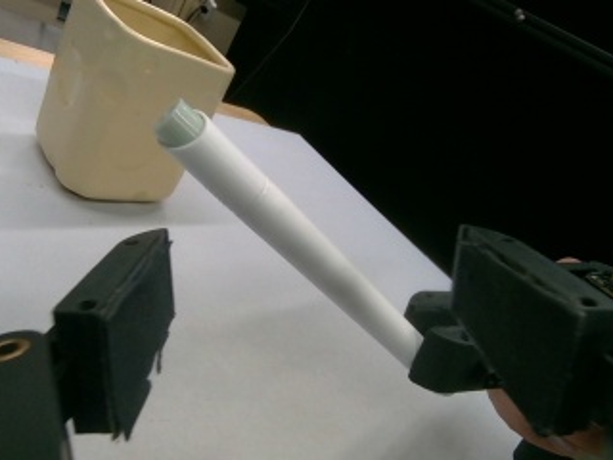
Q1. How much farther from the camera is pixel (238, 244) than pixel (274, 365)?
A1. Just about 3.0 inches.

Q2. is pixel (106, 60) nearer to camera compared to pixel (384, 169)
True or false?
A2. true

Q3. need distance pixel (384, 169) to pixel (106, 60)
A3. Just about 44.8 inches.

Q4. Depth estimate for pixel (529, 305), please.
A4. 3.2 inches.

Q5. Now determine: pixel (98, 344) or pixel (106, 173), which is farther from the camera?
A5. Pixel (106, 173), by depth.

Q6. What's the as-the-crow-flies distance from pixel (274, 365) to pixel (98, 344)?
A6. 7.2 inches

